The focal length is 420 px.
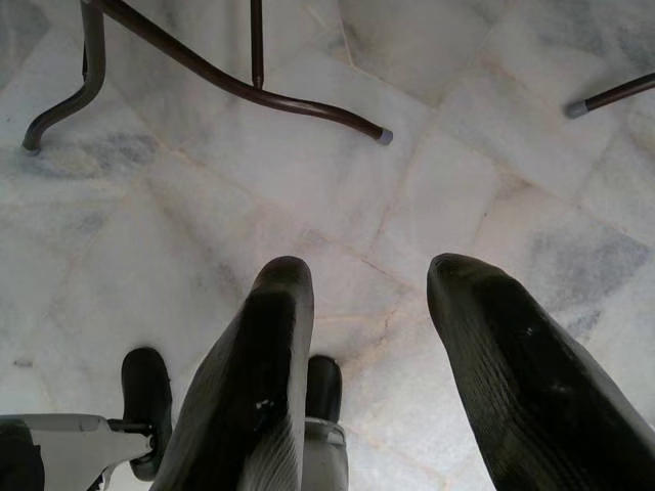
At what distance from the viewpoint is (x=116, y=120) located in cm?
74.1

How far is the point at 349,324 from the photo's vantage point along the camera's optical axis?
0.666 m

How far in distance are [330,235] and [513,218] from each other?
0.305 m

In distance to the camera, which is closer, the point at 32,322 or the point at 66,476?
the point at 66,476

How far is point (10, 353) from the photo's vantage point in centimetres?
68.3

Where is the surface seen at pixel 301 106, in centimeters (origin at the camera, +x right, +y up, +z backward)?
(-3.8, 20.2, -60.5)

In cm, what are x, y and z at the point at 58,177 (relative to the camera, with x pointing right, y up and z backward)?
(-47.7, 11.9, -72.9)

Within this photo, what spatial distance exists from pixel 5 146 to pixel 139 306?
15.63 inches

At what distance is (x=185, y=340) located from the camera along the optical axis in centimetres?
67.2

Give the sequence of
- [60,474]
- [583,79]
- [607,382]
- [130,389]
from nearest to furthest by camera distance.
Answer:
[607,382] < [60,474] < [130,389] < [583,79]

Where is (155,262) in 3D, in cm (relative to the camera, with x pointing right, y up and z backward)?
(-29.0, -3.1, -69.4)

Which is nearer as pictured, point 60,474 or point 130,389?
point 60,474

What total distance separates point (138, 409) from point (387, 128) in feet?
1.948

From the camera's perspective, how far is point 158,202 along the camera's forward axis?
0.711m

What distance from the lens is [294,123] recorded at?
28.45 inches

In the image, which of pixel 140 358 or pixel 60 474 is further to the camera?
pixel 140 358

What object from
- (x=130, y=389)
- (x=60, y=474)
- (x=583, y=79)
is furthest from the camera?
(x=583, y=79)

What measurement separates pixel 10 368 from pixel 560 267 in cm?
91.7

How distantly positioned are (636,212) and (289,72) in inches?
25.05

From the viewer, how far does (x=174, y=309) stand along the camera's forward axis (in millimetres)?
681

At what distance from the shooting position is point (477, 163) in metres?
0.699

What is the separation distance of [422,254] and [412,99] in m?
0.275

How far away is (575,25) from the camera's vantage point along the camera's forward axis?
2.442 feet
